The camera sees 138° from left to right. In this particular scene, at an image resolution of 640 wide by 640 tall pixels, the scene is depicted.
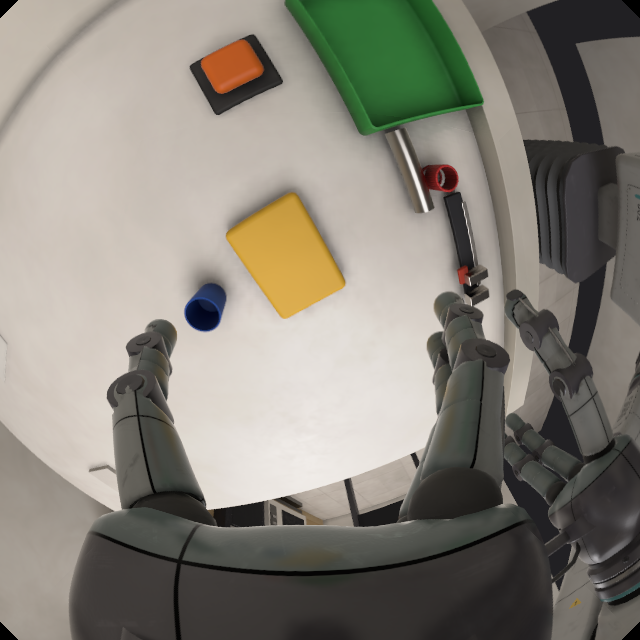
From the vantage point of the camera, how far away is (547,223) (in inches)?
16.88

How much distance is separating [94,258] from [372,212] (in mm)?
408

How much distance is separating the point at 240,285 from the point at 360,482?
2.81 m

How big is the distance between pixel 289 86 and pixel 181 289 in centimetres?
30.2

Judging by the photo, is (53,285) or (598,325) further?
(598,325)

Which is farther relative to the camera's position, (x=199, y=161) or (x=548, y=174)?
(x=548, y=174)

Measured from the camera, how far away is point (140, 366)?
0.269ft

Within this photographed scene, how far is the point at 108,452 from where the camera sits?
1.682 feet

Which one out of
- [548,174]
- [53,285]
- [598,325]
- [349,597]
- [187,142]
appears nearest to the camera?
[349,597]

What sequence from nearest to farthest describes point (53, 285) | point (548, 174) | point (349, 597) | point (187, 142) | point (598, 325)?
point (349, 597) < point (187, 142) < point (53, 285) < point (548, 174) < point (598, 325)

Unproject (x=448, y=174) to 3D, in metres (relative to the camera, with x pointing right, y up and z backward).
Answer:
(0.165, 0.187, -0.278)

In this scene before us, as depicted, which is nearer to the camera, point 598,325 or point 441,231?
point 441,231

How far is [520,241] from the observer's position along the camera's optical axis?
12.54 inches

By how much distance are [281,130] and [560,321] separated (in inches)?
106.57

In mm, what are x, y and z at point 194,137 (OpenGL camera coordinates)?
(-151, 220, -241)

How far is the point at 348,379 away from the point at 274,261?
250 millimetres

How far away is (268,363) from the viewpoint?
1.364ft

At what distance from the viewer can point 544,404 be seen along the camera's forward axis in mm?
2450

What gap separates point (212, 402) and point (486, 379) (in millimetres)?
475

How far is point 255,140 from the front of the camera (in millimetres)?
257

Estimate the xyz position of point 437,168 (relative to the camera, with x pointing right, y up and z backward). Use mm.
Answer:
(140, 181, -260)

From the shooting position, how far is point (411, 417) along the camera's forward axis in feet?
1.78

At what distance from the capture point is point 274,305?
0.34m
